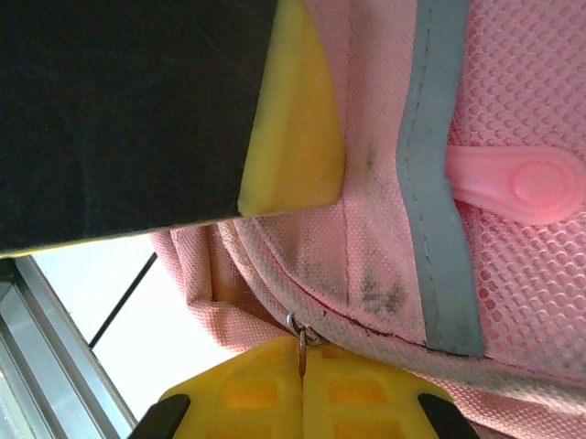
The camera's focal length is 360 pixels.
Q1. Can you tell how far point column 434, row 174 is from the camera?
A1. 6.9 centimetres

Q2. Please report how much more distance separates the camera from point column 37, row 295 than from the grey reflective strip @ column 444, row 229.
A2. 15.2 centimetres

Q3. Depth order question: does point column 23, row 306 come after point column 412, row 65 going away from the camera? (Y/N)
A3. Y

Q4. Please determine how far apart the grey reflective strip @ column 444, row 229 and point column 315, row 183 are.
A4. 2.6 centimetres

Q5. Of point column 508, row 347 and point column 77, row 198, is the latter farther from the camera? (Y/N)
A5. N

